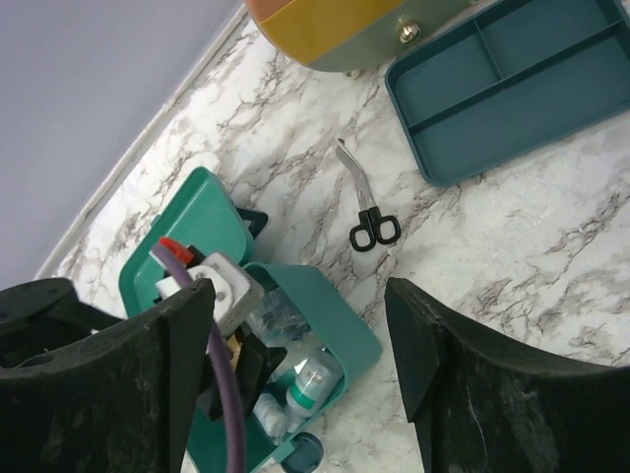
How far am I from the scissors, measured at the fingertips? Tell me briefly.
32.7 centimeters away.

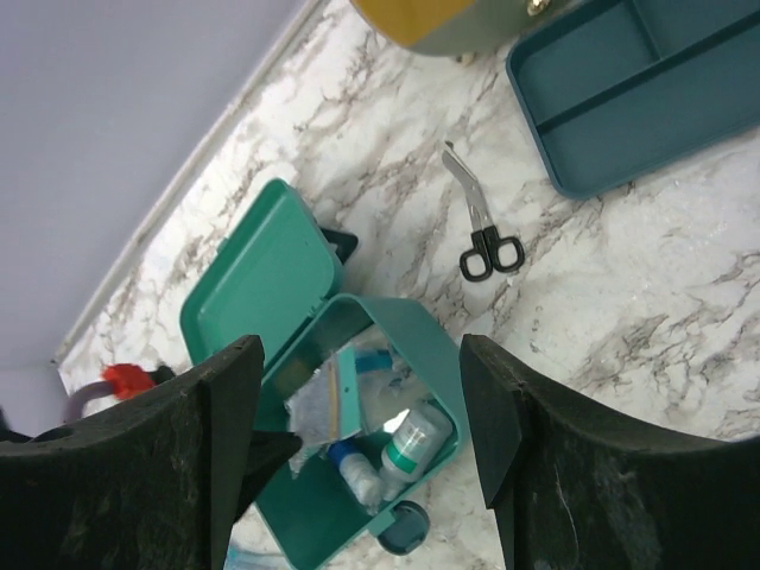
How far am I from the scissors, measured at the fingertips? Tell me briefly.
32.5 centimeters away.

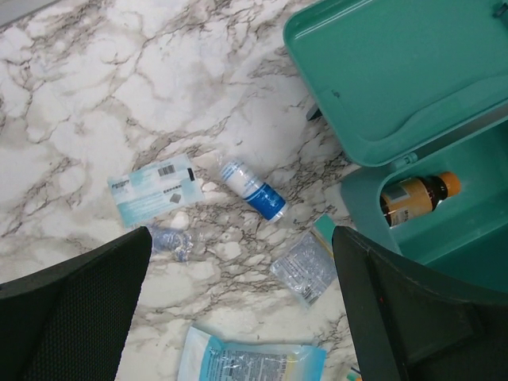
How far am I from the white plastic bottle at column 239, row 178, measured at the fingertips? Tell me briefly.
19.1 centimeters away.

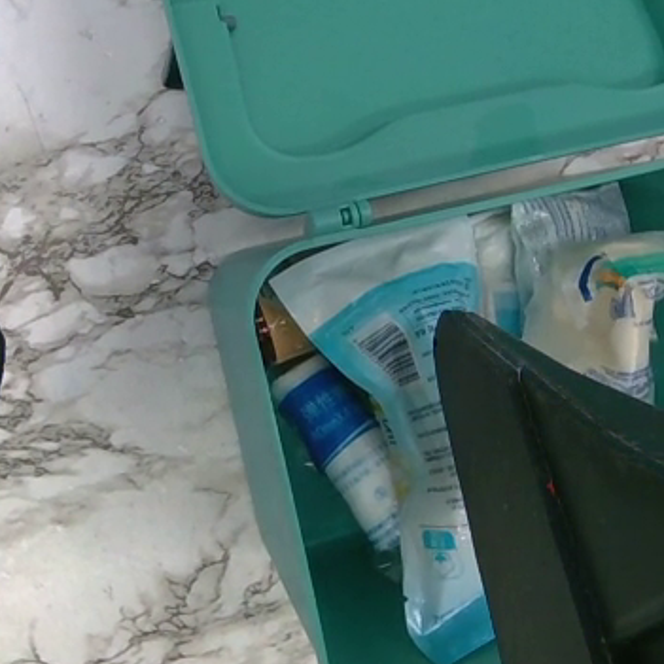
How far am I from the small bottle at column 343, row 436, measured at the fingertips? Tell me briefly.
18.0 centimeters away.

